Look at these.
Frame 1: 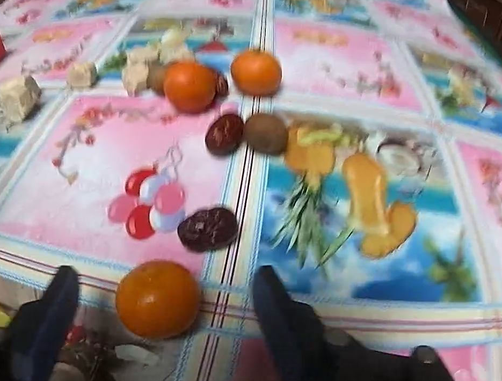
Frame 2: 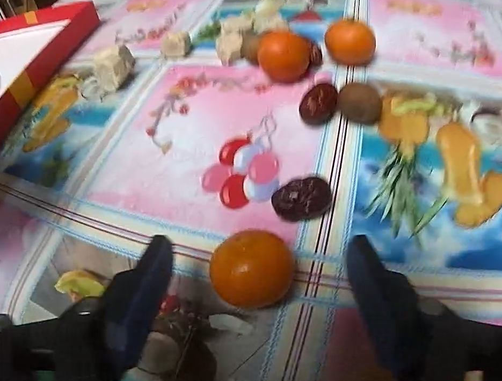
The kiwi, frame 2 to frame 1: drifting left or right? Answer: Left
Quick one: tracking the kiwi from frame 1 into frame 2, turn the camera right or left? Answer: Right
